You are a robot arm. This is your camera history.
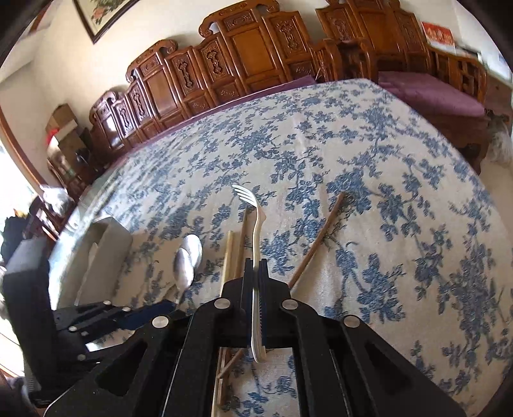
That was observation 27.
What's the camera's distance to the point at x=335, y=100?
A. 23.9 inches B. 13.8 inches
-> B
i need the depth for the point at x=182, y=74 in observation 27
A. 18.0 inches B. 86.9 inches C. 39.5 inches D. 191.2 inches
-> C
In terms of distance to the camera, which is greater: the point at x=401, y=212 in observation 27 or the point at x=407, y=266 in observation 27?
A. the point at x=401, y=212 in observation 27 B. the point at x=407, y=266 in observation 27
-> A
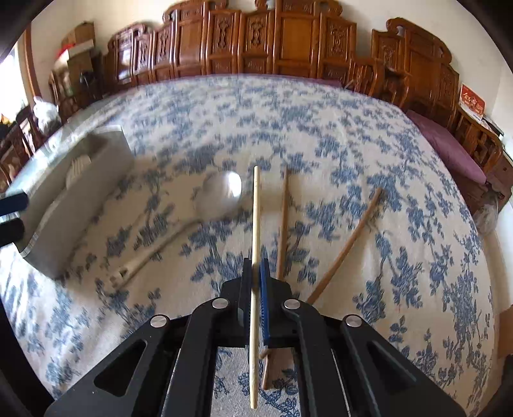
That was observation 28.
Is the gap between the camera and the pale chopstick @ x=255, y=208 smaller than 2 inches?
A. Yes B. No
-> B
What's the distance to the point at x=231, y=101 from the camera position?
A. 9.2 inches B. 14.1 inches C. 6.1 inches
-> B
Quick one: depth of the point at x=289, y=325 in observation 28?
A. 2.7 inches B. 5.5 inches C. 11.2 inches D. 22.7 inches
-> A
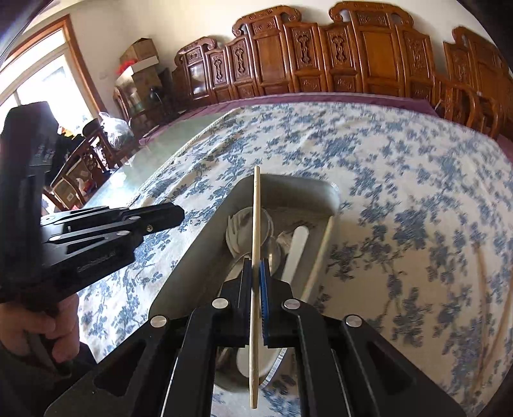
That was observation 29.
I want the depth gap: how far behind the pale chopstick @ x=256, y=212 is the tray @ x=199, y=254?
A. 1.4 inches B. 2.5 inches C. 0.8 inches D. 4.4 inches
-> A
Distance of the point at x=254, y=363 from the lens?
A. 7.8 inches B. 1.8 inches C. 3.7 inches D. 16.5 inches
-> C
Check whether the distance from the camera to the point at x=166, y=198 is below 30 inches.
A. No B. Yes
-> B
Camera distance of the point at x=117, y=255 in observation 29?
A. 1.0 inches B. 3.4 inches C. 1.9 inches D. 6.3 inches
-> B
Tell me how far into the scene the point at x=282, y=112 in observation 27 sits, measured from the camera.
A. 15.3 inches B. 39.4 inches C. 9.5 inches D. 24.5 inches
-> A
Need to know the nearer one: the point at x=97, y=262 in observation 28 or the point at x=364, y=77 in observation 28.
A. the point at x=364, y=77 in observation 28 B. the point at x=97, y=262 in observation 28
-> B
